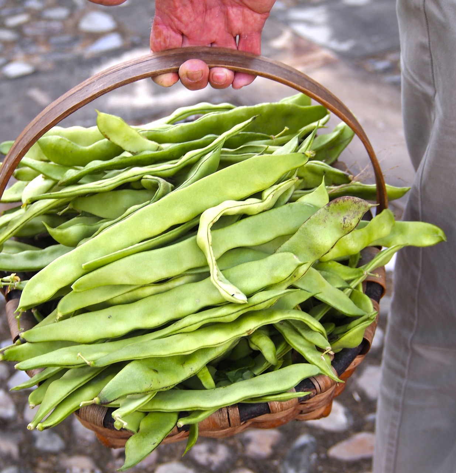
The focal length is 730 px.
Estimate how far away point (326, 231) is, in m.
0.468
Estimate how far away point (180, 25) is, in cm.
53.9
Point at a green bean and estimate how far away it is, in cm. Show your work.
Position in the image: (160, 220)
Endpoints: (21, 296), (300, 154)
Size in pixels = √((300 - 21)² + (296 - 154)²) = 313 px
Actual size ≈ 20.0 cm
Depth = focal length × actual size / size in pixels = 730 × 20.0 / 313 = 46.6 cm
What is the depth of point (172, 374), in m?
0.447
